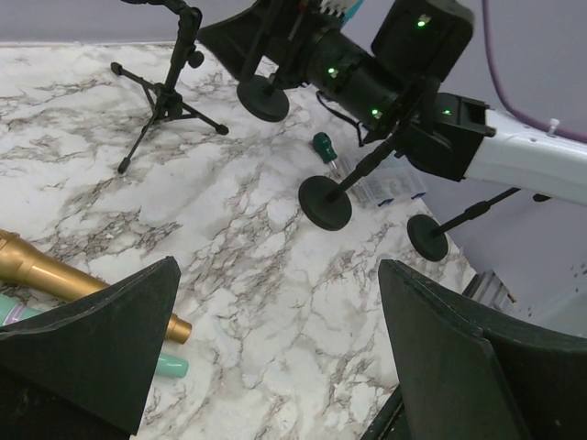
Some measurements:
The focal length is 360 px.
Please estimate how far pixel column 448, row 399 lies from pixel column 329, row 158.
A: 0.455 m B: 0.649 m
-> B
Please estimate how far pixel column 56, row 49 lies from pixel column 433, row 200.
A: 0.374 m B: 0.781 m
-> B
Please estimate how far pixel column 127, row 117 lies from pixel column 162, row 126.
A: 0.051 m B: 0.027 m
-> A
